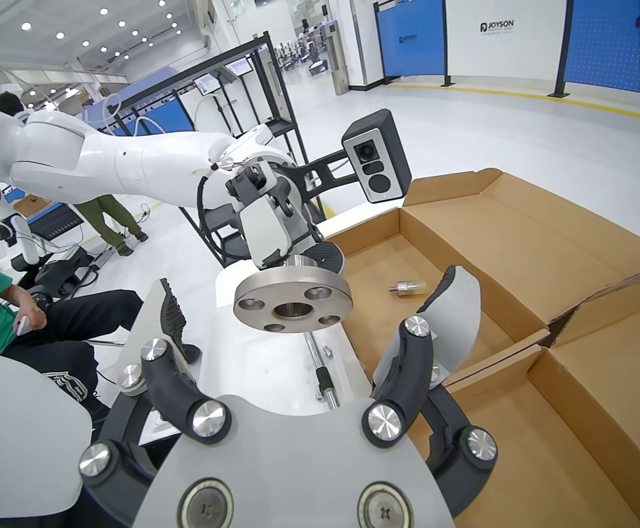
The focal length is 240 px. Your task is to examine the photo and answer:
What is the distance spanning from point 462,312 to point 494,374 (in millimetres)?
265

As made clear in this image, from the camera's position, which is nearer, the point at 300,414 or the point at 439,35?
the point at 300,414

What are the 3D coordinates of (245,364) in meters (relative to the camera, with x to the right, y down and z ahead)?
(-0.109, 0.208, 0.418)

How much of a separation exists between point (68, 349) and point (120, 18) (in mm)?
5524

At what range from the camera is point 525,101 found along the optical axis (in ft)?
6.919

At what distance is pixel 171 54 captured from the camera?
4305 mm

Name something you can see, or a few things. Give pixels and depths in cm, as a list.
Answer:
- small silver cylindrical fitting [404, 285]: 40.9 cm

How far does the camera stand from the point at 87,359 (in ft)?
2.429

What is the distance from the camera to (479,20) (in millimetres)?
2289

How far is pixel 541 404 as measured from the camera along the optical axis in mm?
249

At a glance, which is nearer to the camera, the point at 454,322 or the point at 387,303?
the point at 454,322

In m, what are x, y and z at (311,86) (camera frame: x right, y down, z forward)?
(0.068, -2.720, 4.104)

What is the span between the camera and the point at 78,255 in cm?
213.8

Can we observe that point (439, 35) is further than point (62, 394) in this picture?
Yes

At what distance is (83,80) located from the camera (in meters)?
3.774

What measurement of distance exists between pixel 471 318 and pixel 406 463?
47 mm

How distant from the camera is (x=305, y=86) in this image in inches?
161.73

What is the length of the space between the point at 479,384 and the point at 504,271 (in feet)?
0.543
